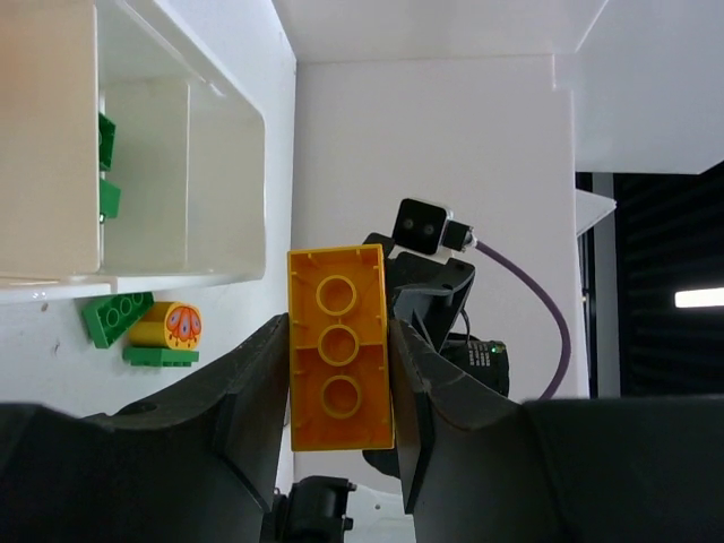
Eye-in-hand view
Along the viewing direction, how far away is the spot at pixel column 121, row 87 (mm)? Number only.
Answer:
292
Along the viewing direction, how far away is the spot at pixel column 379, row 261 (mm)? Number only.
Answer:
144
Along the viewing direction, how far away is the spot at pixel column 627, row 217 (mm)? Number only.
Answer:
3711
